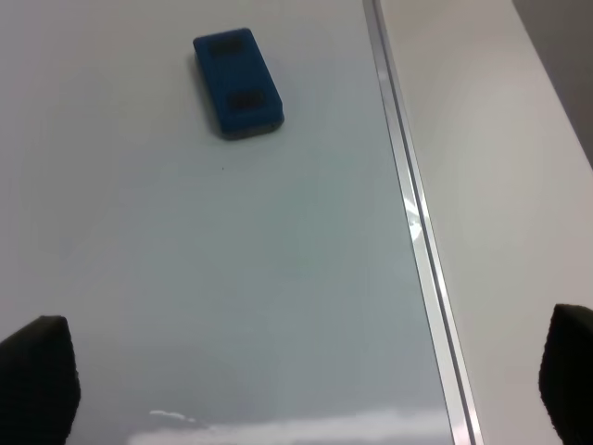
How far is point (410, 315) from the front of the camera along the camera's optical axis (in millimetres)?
386

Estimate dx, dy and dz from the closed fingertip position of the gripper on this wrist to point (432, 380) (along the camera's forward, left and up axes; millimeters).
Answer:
(238, -82, -69)

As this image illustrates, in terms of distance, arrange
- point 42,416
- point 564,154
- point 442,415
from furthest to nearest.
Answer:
point 564,154
point 442,415
point 42,416

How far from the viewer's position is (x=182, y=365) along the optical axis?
1.187 feet

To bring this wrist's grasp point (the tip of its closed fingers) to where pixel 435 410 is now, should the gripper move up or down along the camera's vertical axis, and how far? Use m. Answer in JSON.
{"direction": "down", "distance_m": 0.084}

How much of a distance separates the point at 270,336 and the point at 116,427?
0.351 ft

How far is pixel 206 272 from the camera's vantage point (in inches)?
15.85

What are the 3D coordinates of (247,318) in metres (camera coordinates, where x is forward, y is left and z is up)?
(0.382, 0.034, -0.064)

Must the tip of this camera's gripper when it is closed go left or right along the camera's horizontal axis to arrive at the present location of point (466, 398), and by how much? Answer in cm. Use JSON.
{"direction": "right", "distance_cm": 10.2}

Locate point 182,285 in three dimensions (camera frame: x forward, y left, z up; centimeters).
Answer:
(39.6, 8.2, -4.3)

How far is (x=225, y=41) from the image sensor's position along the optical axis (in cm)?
50.5

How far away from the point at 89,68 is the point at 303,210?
255 millimetres

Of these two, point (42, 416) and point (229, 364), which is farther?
point (229, 364)

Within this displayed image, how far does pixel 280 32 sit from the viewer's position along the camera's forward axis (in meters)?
0.566

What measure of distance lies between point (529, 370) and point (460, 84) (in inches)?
10.89

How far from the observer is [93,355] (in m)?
0.366

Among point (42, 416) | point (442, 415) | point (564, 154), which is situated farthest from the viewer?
point (564, 154)

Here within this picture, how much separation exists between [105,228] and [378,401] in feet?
0.762

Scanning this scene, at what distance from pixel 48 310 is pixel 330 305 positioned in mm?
190

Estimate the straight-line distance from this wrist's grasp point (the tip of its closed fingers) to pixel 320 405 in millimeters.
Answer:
242

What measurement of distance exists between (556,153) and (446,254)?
0.486 ft

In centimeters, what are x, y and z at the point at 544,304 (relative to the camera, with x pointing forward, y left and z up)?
(39.2, -16.9, -5.6)

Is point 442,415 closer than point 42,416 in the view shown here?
No

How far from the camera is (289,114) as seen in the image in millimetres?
498

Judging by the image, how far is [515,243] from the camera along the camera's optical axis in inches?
16.64

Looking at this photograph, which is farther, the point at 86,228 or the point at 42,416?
the point at 86,228

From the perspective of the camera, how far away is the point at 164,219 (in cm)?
42.8
